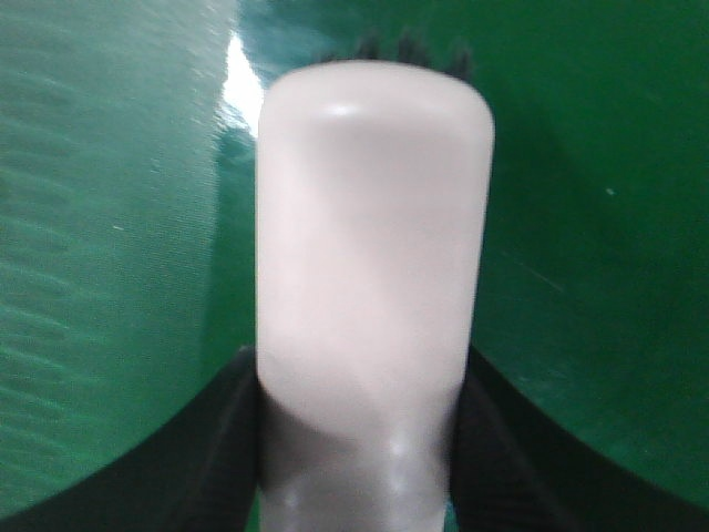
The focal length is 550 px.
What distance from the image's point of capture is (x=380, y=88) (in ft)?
0.290

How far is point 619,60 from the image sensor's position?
0.186 metres

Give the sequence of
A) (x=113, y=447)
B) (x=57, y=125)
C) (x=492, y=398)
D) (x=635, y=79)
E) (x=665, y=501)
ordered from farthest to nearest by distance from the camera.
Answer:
1. (x=113, y=447)
2. (x=57, y=125)
3. (x=635, y=79)
4. (x=492, y=398)
5. (x=665, y=501)

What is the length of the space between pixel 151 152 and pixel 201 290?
0.188 ft

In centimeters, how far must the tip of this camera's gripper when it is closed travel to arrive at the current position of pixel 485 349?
10.9

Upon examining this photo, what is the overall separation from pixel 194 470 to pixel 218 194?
0.490 ft

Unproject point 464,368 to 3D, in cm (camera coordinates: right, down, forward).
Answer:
(2.1, 2.3, 10.4)

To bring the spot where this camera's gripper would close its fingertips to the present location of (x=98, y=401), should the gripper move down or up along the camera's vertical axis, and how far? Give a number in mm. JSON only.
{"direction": "down", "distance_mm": 37}

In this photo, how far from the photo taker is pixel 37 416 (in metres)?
0.245

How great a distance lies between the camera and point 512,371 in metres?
0.217

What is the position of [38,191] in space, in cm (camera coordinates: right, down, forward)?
(-12.6, -2.2, 21.9)

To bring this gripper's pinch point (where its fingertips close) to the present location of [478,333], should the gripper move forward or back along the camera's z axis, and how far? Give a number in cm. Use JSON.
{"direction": "forward", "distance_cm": 9.4}

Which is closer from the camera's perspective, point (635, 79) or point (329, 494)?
point (329, 494)

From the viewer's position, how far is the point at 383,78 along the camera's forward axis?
89 mm

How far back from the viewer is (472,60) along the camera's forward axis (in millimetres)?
191

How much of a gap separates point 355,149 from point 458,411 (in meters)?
0.054

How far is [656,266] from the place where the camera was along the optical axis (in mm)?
200

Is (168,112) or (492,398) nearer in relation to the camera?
(492,398)

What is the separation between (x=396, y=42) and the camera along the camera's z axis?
19.2 cm

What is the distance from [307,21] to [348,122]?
123 millimetres

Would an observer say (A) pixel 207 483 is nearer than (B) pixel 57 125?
Yes

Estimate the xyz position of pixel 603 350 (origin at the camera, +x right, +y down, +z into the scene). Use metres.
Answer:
(0.094, 0.039, 0.210)

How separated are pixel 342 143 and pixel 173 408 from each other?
187 millimetres

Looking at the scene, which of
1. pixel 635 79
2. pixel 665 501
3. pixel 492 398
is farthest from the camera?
pixel 635 79

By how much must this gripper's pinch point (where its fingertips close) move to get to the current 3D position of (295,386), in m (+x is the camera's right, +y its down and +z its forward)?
(-0.011, -0.005, -0.023)

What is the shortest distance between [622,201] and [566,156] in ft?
0.083

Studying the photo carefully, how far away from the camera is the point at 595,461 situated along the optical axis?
7.7 cm
